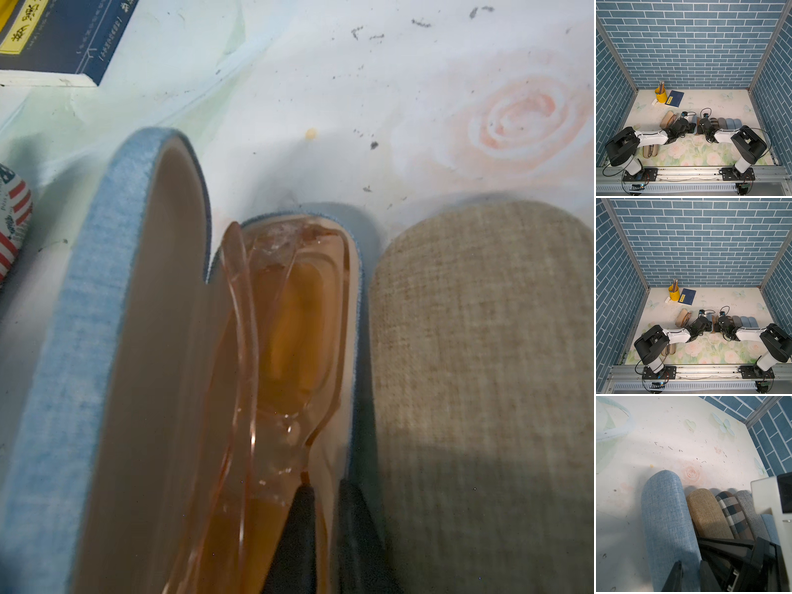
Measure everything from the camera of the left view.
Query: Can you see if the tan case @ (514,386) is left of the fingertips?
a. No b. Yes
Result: a.
